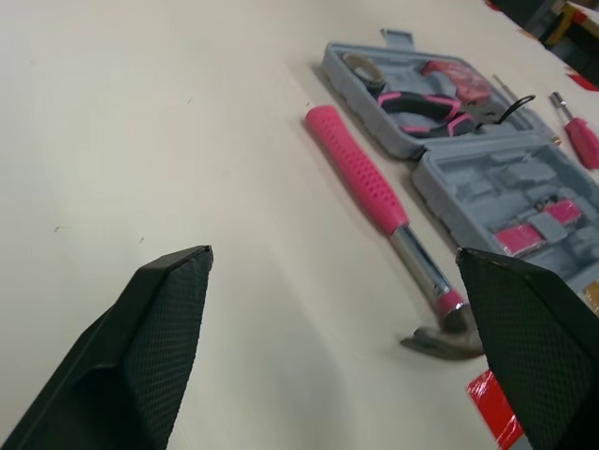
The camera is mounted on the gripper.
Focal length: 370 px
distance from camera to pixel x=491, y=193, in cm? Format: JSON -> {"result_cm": 26.8}
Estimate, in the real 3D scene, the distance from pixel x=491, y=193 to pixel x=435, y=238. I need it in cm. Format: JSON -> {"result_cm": 8.2}
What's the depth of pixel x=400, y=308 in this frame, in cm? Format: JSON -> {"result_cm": 17.7}
